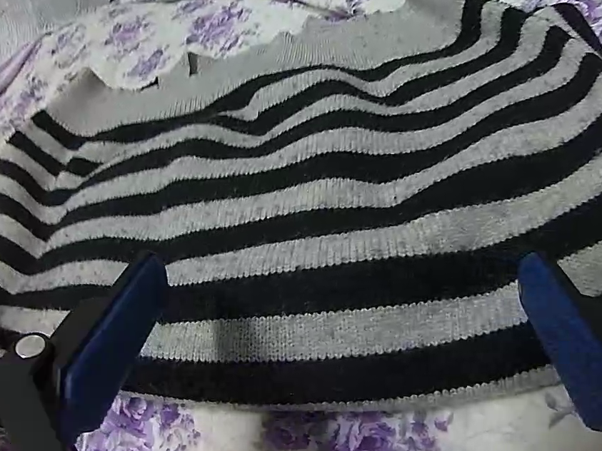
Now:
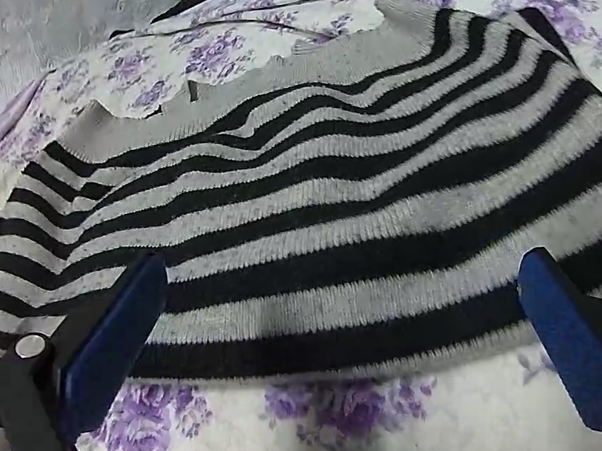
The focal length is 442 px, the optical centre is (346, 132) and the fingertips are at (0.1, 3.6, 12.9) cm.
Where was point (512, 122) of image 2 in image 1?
[553, 131]
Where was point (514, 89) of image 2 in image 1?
[553, 93]
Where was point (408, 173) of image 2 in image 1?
[435, 179]
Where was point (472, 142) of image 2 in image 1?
[508, 150]
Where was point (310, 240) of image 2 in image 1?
[323, 253]
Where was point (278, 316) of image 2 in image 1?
[282, 338]
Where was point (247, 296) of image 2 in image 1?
[247, 312]
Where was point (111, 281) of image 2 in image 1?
[94, 276]
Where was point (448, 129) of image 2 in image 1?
[480, 132]
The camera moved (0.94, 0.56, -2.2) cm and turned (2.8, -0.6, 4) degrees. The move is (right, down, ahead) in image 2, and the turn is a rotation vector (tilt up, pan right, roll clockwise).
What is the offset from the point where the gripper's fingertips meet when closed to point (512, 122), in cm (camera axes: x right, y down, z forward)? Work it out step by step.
Match in image 1: (553, 131)
Lens distortion: too large to triangulate
Estimated depth ~ 16.9 cm
Right of the camera ~ 6.7 cm
Down from the camera ~ -0.4 cm
From the fingertips = (right, down, depth) - fingertips = (6.7, -0.4, 16.9) - (0.1, 3.6, 12.9) = (6.6, -4.0, 4.0) cm
Is that point where the fingertips would close? no
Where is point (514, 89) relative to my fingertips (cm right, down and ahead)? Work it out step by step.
Match in image 1: (553, 93)
Lens distortion: too large to triangulate
Estimated depth ~ 18.4 cm
Right of the camera ~ 7.4 cm
Down from the camera ~ -1.9 cm
From the fingertips = (right, down, depth) - fingertips = (7.4, -1.9, 18.4) - (0.1, 3.6, 12.9) = (7.3, -5.5, 5.5) cm
Is that point where the fingertips would close? no
